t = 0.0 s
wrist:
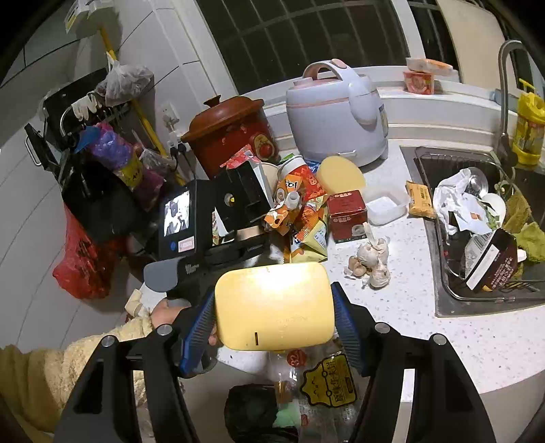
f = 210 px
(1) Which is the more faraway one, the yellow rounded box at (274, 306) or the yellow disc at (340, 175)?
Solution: the yellow disc
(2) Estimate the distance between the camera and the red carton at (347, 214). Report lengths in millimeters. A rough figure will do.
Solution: 254 millimetres
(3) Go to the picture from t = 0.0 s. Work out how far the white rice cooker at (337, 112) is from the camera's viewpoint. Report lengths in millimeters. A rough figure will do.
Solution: 298 millimetres
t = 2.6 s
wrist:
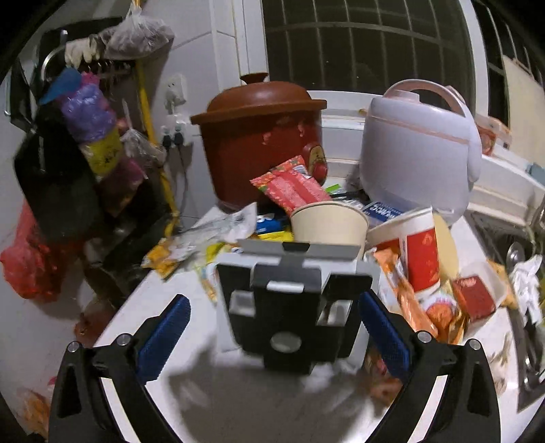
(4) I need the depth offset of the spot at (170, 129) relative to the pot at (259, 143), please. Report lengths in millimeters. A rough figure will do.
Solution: 227 millimetres
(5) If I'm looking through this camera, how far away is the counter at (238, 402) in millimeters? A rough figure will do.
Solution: 132 millimetres
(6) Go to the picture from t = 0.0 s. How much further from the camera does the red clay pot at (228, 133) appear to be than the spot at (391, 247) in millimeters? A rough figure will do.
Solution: 157 millimetres
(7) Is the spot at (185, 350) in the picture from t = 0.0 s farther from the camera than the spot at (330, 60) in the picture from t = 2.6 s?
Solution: no
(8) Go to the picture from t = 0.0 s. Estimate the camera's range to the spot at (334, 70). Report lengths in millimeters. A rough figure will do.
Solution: 268 millimetres
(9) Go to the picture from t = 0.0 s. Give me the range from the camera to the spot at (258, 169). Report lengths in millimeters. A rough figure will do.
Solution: 304 millimetres
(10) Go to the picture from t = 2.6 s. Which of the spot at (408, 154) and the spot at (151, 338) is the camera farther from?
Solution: the spot at (408, 154)
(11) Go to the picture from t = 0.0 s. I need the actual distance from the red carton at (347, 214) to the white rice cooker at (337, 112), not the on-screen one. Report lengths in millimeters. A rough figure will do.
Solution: 188 millimetres
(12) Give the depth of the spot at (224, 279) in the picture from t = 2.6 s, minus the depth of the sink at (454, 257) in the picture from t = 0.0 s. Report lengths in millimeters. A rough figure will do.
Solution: -72 millimetres
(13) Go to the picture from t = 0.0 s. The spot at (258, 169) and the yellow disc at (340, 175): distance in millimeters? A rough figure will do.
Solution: 137 millimetres
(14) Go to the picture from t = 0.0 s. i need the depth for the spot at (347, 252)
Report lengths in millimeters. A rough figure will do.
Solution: 274 millimetres
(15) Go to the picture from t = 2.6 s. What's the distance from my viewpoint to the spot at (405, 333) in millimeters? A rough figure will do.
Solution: 66 millimetres
